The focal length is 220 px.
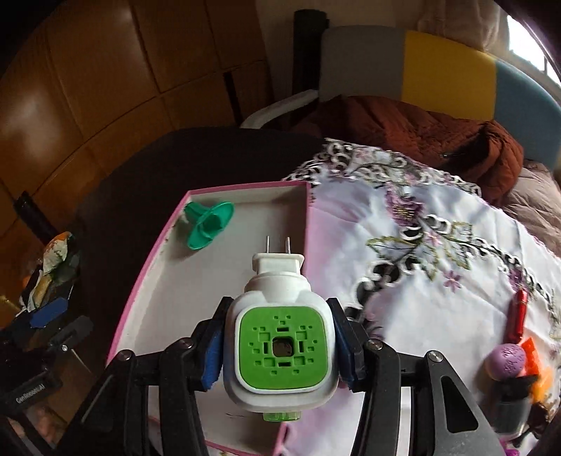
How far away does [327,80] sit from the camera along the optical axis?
725mm

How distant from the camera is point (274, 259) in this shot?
111 millimetres

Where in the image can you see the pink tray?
(309, 225)

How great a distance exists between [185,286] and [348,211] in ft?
0.73

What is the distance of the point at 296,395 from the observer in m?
0.07

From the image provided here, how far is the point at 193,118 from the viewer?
0.88 meters

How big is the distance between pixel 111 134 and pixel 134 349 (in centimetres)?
86.2

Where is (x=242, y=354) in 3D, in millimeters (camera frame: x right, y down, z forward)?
(-14, 42, 75)

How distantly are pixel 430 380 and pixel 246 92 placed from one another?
4.535 feet

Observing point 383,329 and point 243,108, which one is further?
point 243,108

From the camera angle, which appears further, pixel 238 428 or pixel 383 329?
pixel 383 329

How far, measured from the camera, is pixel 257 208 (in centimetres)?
29.7

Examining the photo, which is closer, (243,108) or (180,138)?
(180,138)

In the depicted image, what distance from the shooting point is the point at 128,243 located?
317mm

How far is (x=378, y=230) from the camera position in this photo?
247mm

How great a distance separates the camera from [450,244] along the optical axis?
21.4 cm

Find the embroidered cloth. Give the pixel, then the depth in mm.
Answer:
[438,267], 198 mm

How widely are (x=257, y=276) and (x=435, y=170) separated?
37.7 cm

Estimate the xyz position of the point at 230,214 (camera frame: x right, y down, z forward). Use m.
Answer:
(-0.065, -0.042, 0.280)
